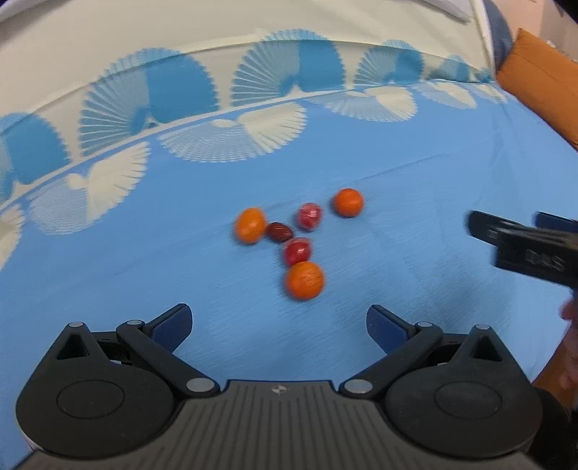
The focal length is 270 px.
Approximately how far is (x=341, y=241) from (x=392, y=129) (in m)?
0.290

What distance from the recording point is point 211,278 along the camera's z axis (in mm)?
284

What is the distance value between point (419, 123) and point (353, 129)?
0.162m

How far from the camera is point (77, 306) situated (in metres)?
0.261

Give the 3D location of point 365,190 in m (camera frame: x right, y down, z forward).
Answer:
(0.116, -0.070, 0.355)

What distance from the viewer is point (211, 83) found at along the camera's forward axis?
430mm

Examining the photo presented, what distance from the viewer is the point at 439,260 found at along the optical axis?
28.5 centimetres

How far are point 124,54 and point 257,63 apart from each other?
256 mm

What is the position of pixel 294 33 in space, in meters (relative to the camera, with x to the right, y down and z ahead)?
(0.026, -0.420, 0.424)

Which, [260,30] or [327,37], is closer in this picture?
[260,30]

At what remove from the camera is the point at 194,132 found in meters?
0.444

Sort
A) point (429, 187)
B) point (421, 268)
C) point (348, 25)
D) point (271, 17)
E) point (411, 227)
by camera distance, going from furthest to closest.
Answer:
point (348, 25)
point (271, 17)
point (429, 187)
point (411, 227)
point (421, 268)

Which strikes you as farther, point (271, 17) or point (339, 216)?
point (271, 17)

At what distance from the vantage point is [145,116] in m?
0.408

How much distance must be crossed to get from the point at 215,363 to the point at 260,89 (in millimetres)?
489

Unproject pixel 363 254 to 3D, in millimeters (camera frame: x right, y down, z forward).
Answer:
(93, 15, 295)

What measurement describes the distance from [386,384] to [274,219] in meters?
0.280

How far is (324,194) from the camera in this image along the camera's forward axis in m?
0.352

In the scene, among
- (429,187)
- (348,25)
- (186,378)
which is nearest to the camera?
(186,378)

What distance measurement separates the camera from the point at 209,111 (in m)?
0.464

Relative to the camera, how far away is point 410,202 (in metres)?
0.340

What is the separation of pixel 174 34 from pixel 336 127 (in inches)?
13.52

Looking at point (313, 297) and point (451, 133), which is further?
point (451, 133)
